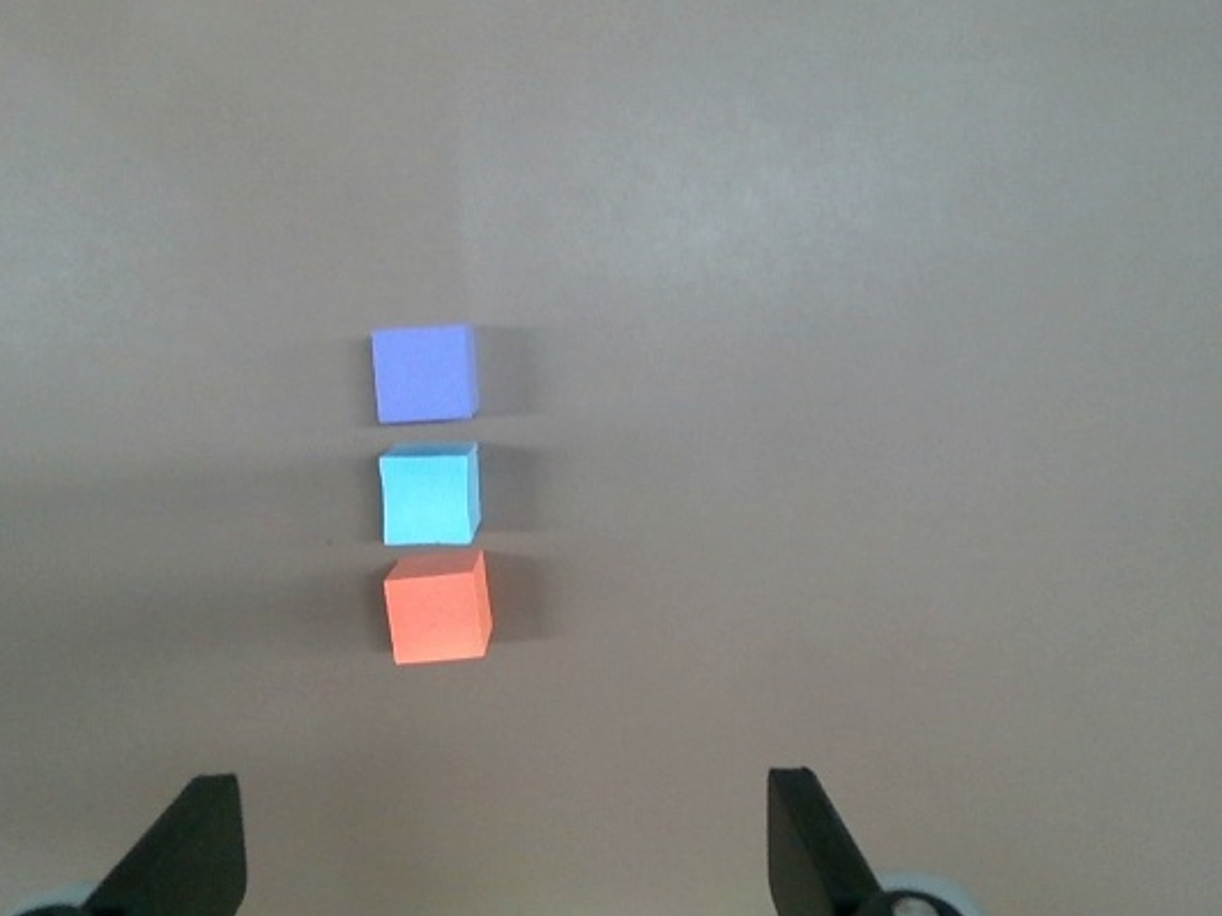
If the picture loses rows of pixels from its bottom, does the orange block near x=438, y=608 outlast the blue block near x=424, y=364? Format: JSON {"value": "no"}
The blue block near x=424, y=364 never gets reached by a sideways scan starting at the image centre if the scan goes which way, left or right? Format: JSON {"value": "right"}
